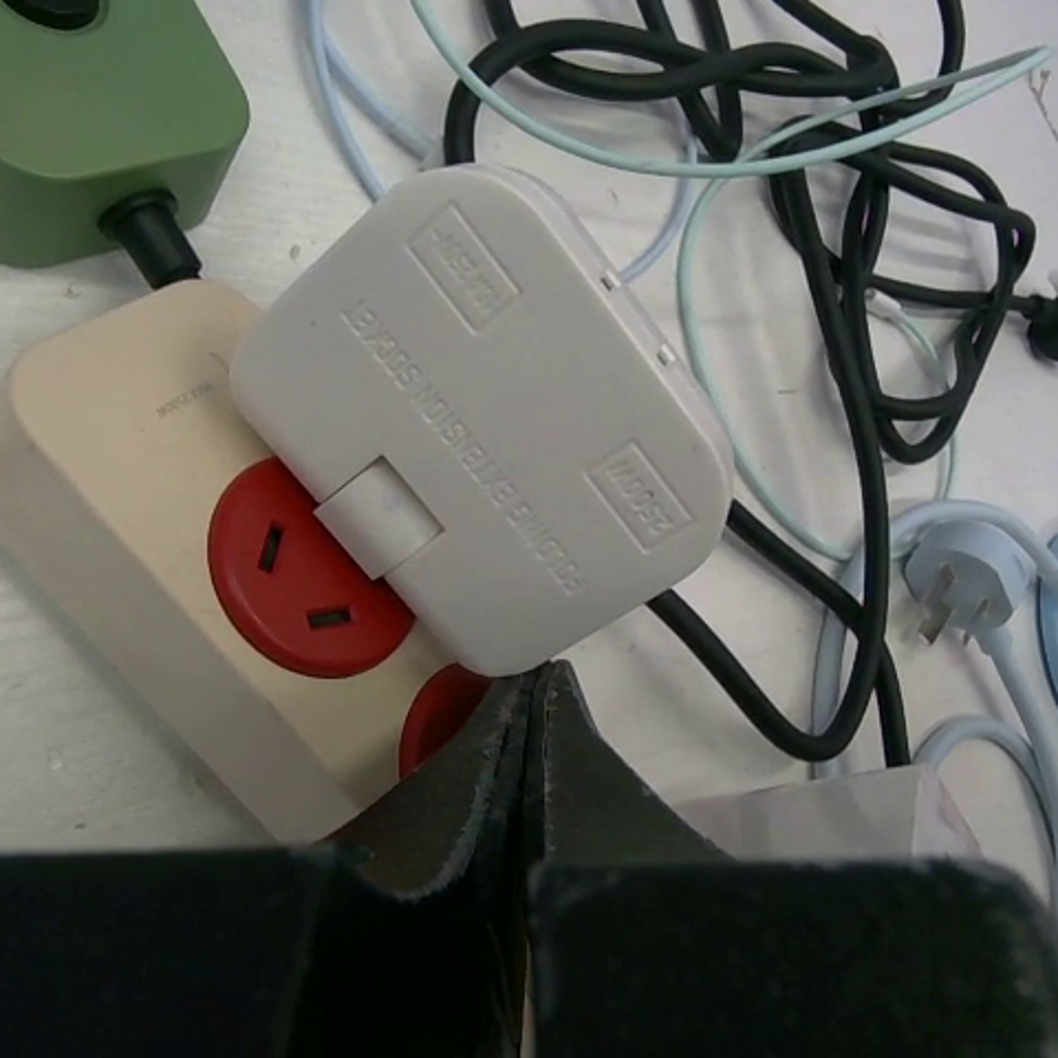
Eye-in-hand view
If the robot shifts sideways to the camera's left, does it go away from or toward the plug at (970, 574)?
Away from
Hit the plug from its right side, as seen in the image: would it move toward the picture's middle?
Yes
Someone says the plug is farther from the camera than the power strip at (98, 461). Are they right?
Yes
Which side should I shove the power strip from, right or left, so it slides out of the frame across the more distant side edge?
Left
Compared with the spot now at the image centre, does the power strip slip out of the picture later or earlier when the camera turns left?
Later
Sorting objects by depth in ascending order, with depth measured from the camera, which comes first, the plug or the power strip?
The power strip
